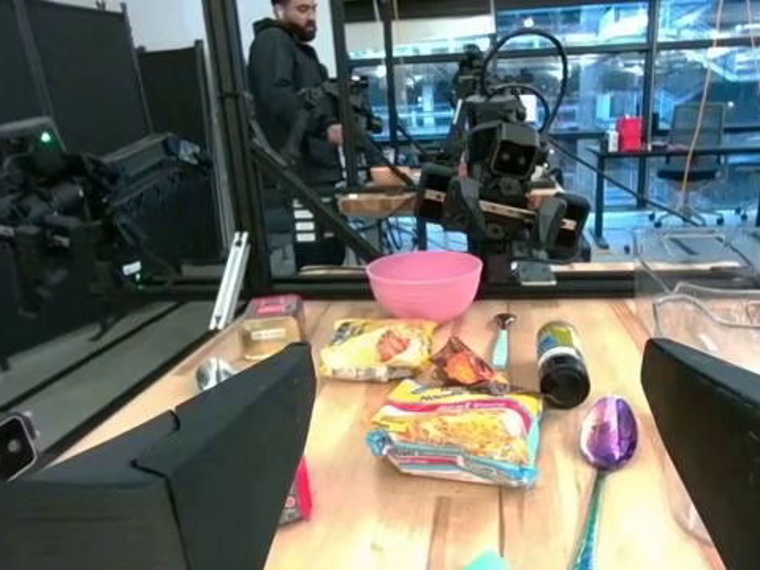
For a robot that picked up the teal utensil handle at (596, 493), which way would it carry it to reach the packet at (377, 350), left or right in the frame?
left
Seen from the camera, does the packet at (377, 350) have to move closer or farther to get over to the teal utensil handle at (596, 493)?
closer
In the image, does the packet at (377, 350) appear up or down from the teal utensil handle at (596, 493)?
up
